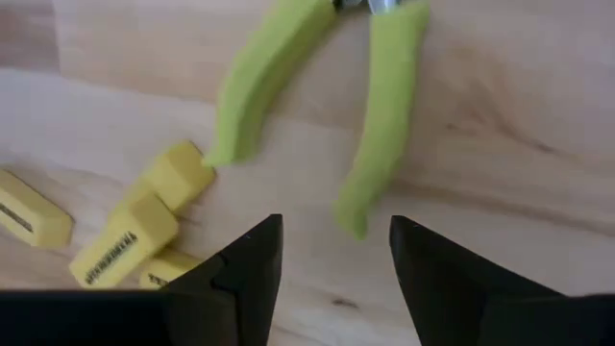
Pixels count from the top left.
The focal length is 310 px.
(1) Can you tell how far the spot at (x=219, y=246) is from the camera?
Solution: approximately 143 millimetres
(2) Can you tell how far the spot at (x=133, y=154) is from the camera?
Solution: approximately 144 millimetres
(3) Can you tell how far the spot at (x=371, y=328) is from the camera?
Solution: approximately 130 millimetres
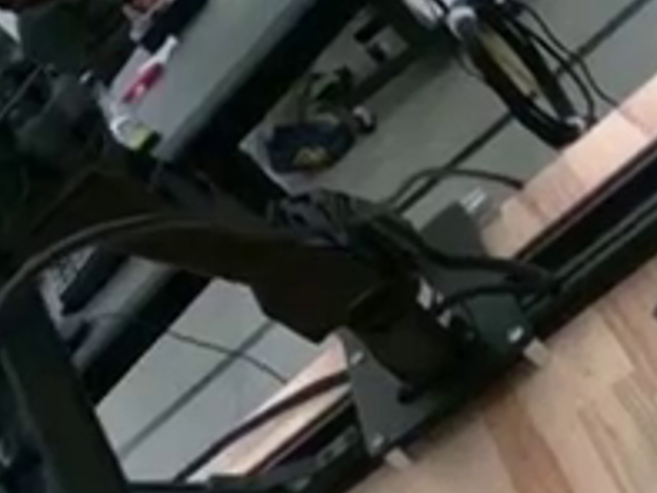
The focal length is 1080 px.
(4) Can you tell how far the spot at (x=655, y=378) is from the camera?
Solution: approximately 603 millimetres
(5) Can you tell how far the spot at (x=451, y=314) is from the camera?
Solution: approximately 701 millimetres
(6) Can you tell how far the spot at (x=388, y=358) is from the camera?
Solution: approximately 706 millimetres
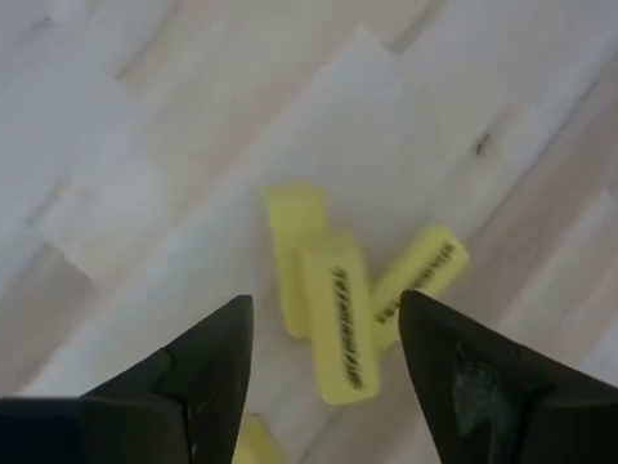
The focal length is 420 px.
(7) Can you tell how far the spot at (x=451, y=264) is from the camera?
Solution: approximately 169 millimetres
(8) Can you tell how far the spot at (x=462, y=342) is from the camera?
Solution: approximately 77 millimetres
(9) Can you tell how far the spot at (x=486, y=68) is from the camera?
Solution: approximately 188 millimetres
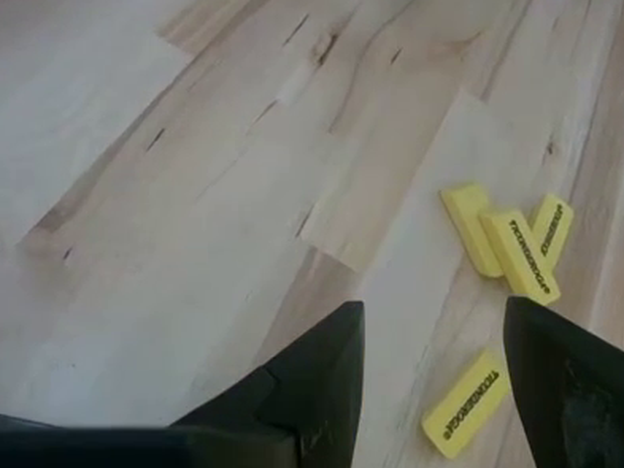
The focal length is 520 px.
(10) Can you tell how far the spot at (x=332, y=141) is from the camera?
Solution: approximately 282 millimetres
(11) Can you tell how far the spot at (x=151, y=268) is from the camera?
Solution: approximately 236 millimetres
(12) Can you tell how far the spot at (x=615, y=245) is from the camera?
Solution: approximately 306 millimetres
